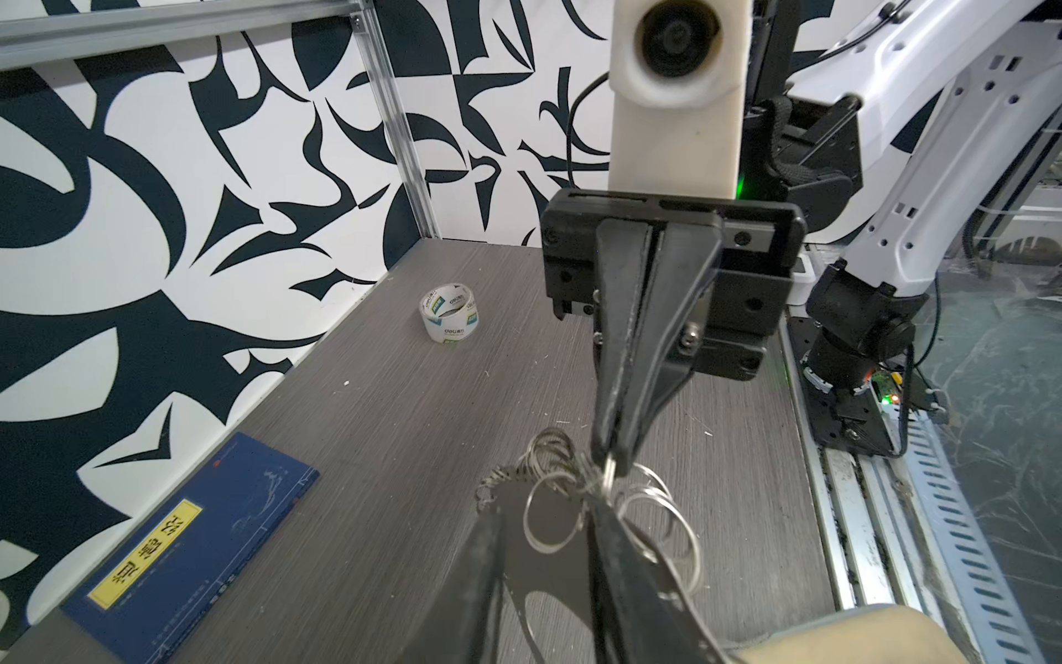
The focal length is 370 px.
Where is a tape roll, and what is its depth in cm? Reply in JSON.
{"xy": [448, 305], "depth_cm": 62.7}
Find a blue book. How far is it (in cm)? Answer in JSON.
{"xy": [145, 598], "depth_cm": 35.4}
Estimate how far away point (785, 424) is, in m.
0.431
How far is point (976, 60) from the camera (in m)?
0.286
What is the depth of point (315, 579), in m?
0.362
